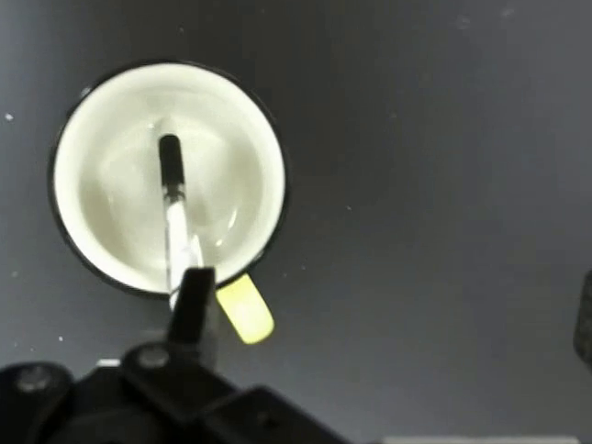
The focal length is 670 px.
What's the range from the camera to the cup at [250, 167]? A rough figure will do.
Answer: 27 cm
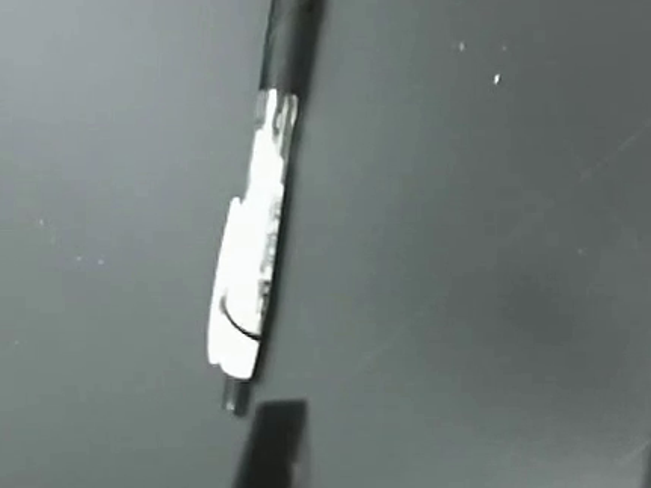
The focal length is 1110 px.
What's the range from the camera to the surface at [104, 221]? A rough figure will do.
Answer: 31 cm
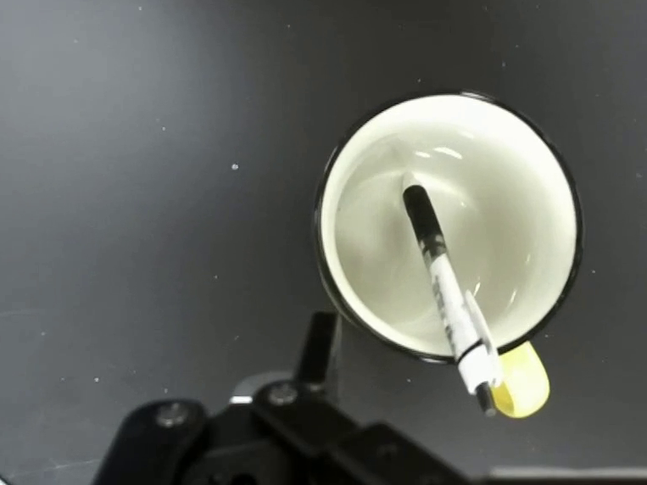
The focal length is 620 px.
What's the range from the camera to the pen at [454, 299]? A rough figure will do.
Answer: 21 cm
